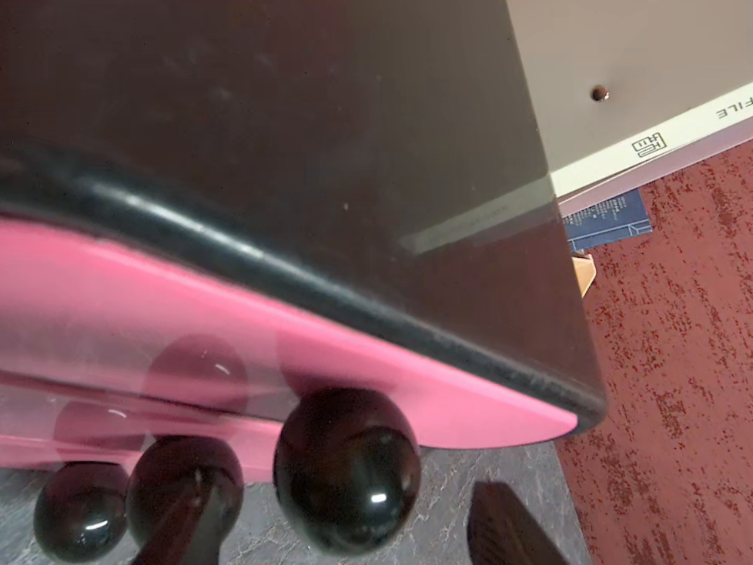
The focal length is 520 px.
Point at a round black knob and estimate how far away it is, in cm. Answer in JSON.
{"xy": [344, 452], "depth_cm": 9.7}
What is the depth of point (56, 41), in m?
0.055
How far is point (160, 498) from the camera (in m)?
0.129
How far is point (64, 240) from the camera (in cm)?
5.4
